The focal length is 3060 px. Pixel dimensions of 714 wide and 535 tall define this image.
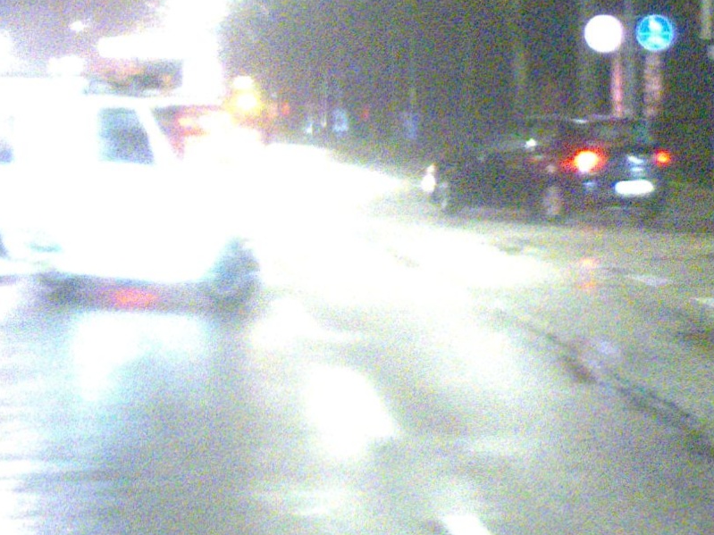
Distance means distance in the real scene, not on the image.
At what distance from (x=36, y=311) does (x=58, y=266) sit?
21.1 inches

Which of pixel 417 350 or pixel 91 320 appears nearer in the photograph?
pixel 417 350

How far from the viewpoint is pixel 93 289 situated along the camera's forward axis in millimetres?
23453

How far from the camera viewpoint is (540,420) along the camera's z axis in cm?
1524

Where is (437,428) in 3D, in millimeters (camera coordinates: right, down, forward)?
(389, 777, 14955)

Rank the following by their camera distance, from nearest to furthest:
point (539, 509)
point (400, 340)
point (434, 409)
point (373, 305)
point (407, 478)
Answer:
point (539, 509) < point (407, 478) < point (434, 409) < point (400, 340) < point (373, 305)

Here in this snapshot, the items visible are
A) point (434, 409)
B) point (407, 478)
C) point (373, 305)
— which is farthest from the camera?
point (373, 305)

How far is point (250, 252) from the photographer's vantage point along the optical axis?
23205 mm

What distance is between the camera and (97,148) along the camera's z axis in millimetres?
23382

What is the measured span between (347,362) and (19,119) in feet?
19.8

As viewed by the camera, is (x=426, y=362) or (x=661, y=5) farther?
(x=661, y=5)

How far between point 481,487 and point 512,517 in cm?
107

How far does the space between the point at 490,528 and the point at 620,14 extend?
42110 mm

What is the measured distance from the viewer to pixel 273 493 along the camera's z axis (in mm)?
12470

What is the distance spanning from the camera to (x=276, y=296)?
76.9ft

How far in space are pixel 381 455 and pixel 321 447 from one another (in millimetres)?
337

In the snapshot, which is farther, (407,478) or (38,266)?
(38,266)

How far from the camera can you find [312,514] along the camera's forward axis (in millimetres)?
11680

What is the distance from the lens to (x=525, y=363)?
61.6ft

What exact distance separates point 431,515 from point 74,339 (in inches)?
462

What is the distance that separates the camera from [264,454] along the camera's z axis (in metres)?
13.7

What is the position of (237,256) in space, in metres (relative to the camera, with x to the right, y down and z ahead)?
(-0.90, -0.08, 23.08)

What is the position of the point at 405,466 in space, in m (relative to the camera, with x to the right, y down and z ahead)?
(0.21, 0.85, 13.29)
